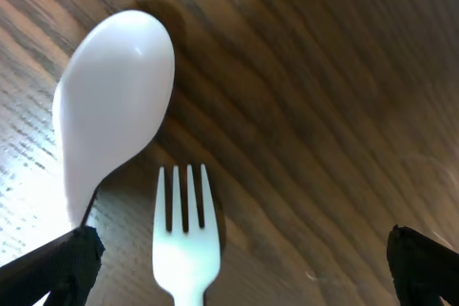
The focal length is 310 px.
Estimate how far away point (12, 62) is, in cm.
9.7
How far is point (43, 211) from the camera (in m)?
0.11
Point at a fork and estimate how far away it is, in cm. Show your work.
Location: (184, 250)
Endpoints: (153, 235), (218, 235)
Size in pixels = 218 - 153 = 65 px
Physical size ≈ 2.5 cm
Distance = focal length · physical size / size in pixels = 310 · 2.5 / 65 = 11.9 cm
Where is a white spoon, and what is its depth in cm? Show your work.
Location: (112, 92)
Endpoints: (65, 192), (152, 17)
Size in pixels = √((152 - 65)² + (192 - 17)²) = 195 px
Physical size ≈ 6.8 cm
Distance = focal length · physical size / size in pixels = 310 · 6.8 / 195 = 10.8 cm
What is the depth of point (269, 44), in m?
0.11
